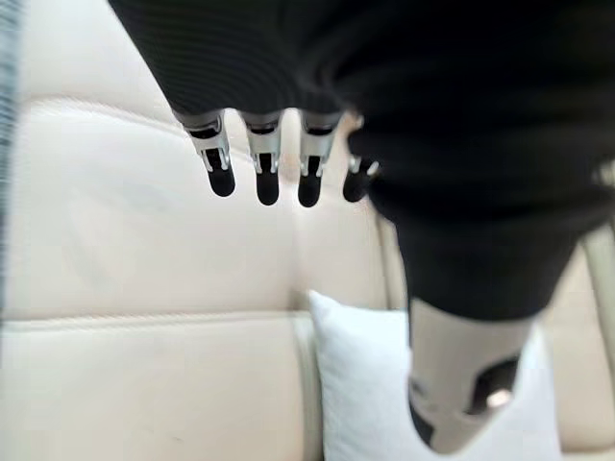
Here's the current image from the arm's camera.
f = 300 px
Query: From where this photo was taken, how far away is point x=246, y=66?
Result: 6.7 cm.
Query: Tell me if point x=187, y=86 is beyond 3 cm from the camera. Write 1 for yes and 0 for no.
Result: 1
Query: Tell me which of point x=503, y=161 and point x=409, y=279 sits nearer to the lens.
Result: Point x=503, y=161.
Query: What depth does the camera see point x=213, y=70 at?
Result: 7.0 cm.
Query: Which is nearest the camera out of point x=423, y=271 and point x=302, y=108?
Result: Point x=423, y=271.
